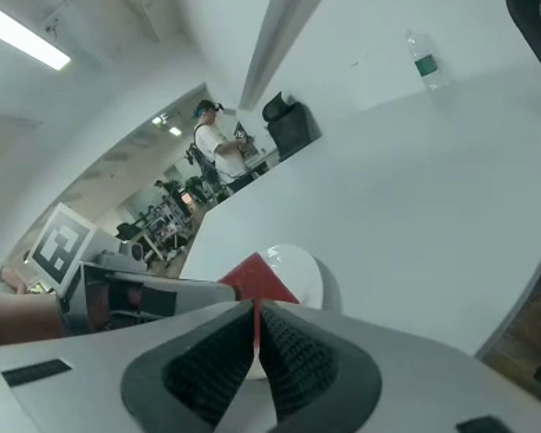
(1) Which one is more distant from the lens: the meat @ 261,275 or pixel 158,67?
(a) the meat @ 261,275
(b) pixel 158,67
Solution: b
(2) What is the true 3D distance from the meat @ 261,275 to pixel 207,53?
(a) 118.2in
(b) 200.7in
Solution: a
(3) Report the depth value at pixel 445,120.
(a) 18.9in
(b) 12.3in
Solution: b
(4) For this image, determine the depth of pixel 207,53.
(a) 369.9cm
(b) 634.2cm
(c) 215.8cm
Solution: c
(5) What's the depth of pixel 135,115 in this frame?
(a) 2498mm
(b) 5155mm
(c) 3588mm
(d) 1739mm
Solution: a
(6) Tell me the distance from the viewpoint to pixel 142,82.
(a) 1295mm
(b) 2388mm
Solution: b
